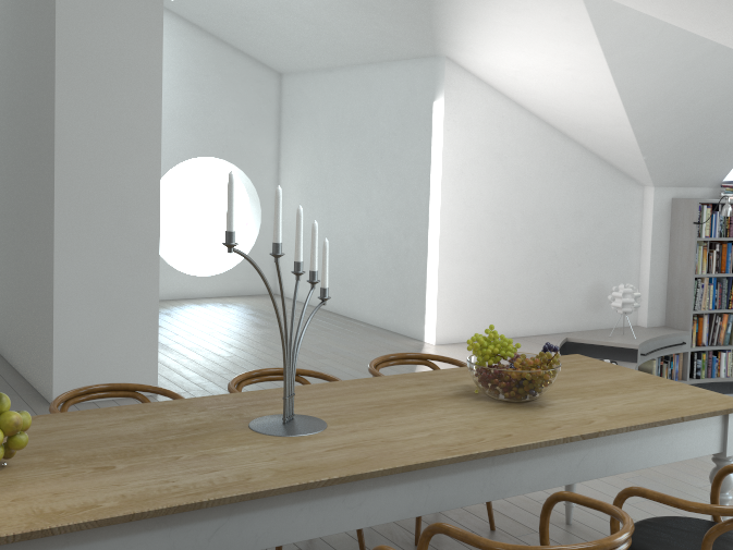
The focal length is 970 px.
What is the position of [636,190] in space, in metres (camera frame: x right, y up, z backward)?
(2.81, 0.88, -9.92)

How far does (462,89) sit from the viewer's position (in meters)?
8.63

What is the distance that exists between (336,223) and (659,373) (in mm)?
3691

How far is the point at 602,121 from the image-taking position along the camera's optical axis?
336 inches

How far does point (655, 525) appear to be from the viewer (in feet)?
10.9

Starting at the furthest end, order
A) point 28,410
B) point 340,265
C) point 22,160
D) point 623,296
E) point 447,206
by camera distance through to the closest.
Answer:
point 340,265
point 623,296
point 447,206
point 22,160
point 28,410

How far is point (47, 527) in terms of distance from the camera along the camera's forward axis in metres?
2.40

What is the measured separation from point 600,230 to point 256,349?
12.2 ft

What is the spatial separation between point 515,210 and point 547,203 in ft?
1.31

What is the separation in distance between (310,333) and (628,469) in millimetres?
5899

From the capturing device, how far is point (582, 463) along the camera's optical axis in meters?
3.37

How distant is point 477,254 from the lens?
8954 millimetres

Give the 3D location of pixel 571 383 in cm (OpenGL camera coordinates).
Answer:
(85, -45, -401)

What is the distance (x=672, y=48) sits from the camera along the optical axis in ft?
23.9

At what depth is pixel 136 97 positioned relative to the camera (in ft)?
21.3

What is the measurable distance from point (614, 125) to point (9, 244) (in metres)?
5.20

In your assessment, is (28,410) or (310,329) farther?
(310,329)

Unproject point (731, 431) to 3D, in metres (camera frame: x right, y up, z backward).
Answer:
(1.42, -0.61, -3.74)

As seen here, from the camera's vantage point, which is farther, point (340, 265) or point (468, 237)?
point (340, 265)

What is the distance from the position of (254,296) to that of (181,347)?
3.02 metres

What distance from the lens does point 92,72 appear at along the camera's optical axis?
632cm

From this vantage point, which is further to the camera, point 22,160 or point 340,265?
point 340,265

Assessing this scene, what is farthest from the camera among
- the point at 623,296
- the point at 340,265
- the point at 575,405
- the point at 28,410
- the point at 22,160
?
the point at 340,265
